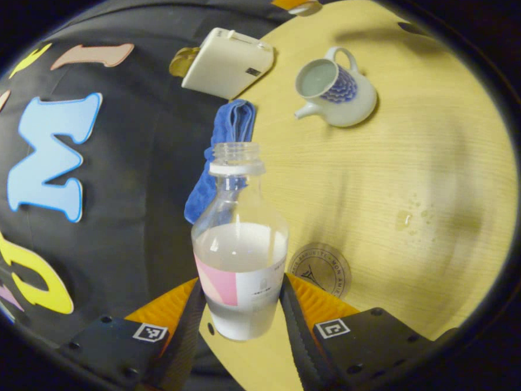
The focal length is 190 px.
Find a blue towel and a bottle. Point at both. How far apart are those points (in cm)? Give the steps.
Blue towel: pixel (234, 117), depth ~ 35.7 cm
Bottle: pixel (239, 230), depth ~ 9.3 cm
Gap in the image plane ~ 20.6 cm
Depth gap = 35.7 - 9.3 = 26.4 cm
Straight-line distance = sqrt(gap in the image plane**2 + depth gap**2) = sqrt(20.6**2 + 26.4**2) = 33.5 cm
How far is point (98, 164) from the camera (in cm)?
39.2
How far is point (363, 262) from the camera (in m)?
0.140
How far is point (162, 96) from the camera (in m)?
0.427
